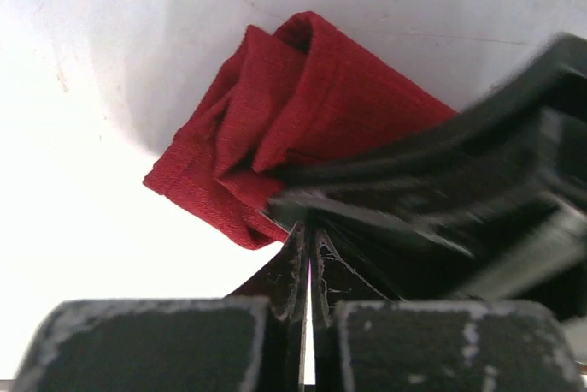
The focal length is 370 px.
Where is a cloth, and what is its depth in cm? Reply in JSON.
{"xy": [307, 102], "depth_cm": 11.8}
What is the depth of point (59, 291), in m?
0.22
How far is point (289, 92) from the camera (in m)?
0.12
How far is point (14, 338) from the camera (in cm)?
25.0
